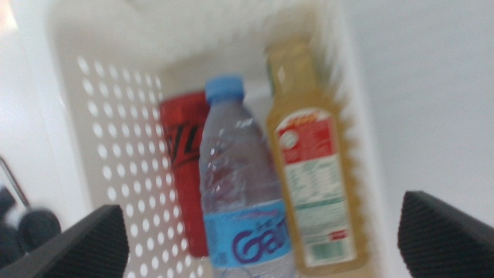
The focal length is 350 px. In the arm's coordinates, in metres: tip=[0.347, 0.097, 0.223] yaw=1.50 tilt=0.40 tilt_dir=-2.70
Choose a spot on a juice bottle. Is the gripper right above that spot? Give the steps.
Juice bottle: pixel (312, 181)
Where the gripper would land: (293, 175)
Error right in the picture: about 0.014 m
Error up in the picture: about -0.005 m
Picture right, in the arm's axes = (cos(yaw), sin(yaw)) = (cos(1.50), sin(1.50)) = (0.071, 0.997)
Picture up, in the arm's axes = (-sin(yaw), cos(yaw)) = (-0.997, 0.071)
Move = error right * picture right + error up * picture up = 0.014 * (0.071, 0.997) + (-0.005) * (-0.997, 0.071) = (0.006, 0.014) m
Target = tip + move = (0.347, 0.097) + (0.006, 0.014) = (0.353, 0.111) m
Length of the move = sqrt(0.006^2 + 0.014^2) = 0.015 m
Lined up (within 0.02 m)? 0.015 < 0.02, so yes
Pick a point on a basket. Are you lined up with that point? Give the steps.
Basket: pixel (93, 100)
Where the gripper would land: (293, 175)
Error right in the picture: about -0.138 m
Error up in the picture: about 0.059 m
Picture right, in the arm's axes = (cos(yaw), sin(yaw)) = (cos(1.50), sin(1.50)) = (0.071, 0.997)
Picture up, in the arm's axes = (-sin(yaw), cos(yaw)) = (-0.997, 0.071)
Move = error right * picture right + error up * picture up = -0.138 * (0.071, 0.997) + 0.059 * (-0.997, 0.071) = (-0.069, -0.133) m
Target = tip + move = (0.347, 0.097) + (-0.069, -0.133) = (0.278, -0.036) m
Length of the move = sqrt((-0.069)^2 + (-0.133)^2) = 0.150 m
Lined up (within 0.02 m)? 0.150 >= 0.02, so no
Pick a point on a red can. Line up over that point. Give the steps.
Red can: pixel (182, 147)
Where the gripper would land: (293, 175)
Error right in the picture: about -0.101 m
Error up in the picture: about 0.022 m
Picture right, in the arm's axes = (cos(yaw), sin(yaw)) = (cos(1.50), sin(1.50)) = (0.071, 0.997)
Picture up, in the arm's axes = (-sin(yaw), cos(yaw)) = (-0.997, 0.071)
Move = error right * picture right + error up * picture up = -0.101 * (0.071, 0.997) + 0.022 * (-0.997, 0.071) = (-0.029, -0.099) m
Target = tip + move = (0.347, 0.097) + (-0.029, -0.099) = (0.318, -0.002) m
Length of the move = sqrt((-0.029)^2 + (-0.099)^2) = 0.103 m
Lined up before the move (within 0.02 m)? 0.103 >= 0.02, so no
